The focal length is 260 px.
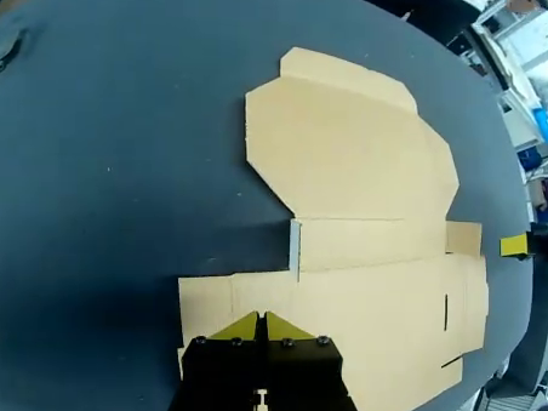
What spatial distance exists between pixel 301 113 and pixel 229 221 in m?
0.117

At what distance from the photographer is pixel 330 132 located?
225mm

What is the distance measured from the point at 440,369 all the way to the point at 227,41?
44.3 cm

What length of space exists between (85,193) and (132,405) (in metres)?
0.167

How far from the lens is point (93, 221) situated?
15.1cm

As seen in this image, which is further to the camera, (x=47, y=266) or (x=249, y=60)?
(x=249, y=60)

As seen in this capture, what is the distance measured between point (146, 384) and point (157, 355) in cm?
2.8

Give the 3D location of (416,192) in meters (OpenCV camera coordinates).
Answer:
(0.153, -0.017, 0.245)

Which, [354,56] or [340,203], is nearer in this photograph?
[340,203]

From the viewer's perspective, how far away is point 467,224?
22.5 centimetres

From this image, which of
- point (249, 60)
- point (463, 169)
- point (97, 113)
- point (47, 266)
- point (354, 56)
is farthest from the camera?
point (463, 169)

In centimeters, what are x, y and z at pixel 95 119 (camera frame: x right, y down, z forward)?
(-14.6, -7.5, 16.5)

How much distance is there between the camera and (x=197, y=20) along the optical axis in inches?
8.57

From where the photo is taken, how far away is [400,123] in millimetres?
263

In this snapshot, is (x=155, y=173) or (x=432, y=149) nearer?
(x=155, y=173)

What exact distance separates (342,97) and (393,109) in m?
0.074

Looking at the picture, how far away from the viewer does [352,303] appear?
0.196 metres

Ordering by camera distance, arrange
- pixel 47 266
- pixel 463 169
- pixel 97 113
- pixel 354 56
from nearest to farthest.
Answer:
pixel 47 266
pixel 97 113
pixel 354 56
pixel 463 169

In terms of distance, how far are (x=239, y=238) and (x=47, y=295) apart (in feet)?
0.521

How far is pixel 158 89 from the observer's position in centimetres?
18.7

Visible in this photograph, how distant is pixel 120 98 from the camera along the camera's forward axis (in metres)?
0.176

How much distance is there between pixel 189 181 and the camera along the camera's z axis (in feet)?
0.587

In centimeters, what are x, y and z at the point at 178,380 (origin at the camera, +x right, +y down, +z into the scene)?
(-6.8, 12.5, 14.3)
